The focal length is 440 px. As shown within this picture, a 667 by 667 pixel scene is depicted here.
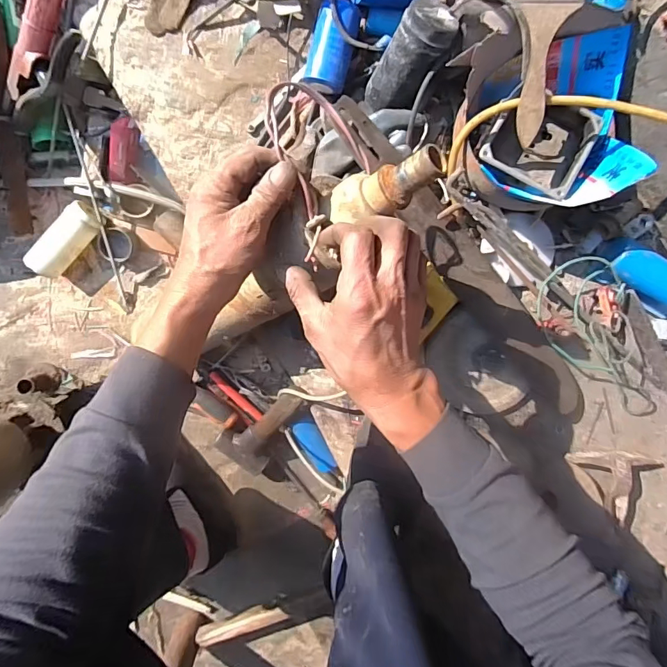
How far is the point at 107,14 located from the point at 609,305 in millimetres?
748

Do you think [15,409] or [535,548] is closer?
[535,548]

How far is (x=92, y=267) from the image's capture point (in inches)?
29.32

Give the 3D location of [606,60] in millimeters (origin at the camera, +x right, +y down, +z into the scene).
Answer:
(305, -306, 446)

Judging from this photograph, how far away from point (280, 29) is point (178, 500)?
2.224 feet

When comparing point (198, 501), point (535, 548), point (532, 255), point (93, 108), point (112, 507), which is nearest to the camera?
point (112, 507)

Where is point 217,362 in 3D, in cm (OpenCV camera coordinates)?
(-19.0, 4.0, 75.2)

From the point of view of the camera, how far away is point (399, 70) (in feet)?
1.510

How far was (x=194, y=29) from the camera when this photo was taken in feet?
1.725

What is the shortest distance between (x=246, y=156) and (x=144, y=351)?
16.2cm

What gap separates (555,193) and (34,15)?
2.274 ft

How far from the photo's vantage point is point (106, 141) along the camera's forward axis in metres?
0.670

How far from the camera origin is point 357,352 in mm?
320

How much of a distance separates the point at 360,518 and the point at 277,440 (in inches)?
15.33

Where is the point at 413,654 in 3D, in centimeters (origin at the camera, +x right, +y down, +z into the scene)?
(4.6, 17.5, 27.3)

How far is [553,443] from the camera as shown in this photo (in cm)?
58.7

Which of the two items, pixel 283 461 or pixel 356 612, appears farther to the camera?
pixel 283 461

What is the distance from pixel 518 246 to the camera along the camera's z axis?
21.00 inches

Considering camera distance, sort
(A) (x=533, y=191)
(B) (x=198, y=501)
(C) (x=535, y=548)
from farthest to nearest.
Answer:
(B) (x=198, y=501)
(A) (x=533, y=191)
(C) (x=535, y=548)

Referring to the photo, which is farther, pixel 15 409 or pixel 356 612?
pixel 15 409

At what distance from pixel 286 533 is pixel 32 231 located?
2.166 feet

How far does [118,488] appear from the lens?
1.002 feet

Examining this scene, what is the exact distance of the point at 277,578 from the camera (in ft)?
2.686
